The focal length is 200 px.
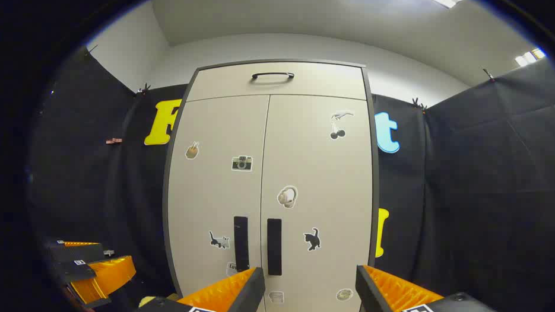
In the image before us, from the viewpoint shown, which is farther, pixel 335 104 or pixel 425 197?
pixel 425 197

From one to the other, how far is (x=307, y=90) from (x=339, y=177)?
267 millimetres

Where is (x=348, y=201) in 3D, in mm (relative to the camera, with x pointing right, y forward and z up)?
(149, 371, -108)

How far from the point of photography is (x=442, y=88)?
4.083 ft

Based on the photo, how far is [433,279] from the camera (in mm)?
545

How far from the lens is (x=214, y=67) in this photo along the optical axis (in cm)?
53.6

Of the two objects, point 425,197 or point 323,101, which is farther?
point 425,197

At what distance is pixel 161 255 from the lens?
0.684 metres

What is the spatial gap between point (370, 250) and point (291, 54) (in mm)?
1484

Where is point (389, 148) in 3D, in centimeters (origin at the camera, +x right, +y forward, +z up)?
(53.6, 81.2, 5.8)

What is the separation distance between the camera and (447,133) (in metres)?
0.740

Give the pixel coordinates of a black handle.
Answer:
[273, 74]

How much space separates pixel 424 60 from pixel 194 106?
88.42 inches

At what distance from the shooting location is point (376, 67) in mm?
1257

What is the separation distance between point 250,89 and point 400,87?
127.1cm

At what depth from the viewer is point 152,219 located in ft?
2.408

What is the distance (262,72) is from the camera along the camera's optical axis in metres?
0.502

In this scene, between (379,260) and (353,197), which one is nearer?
(353,197)
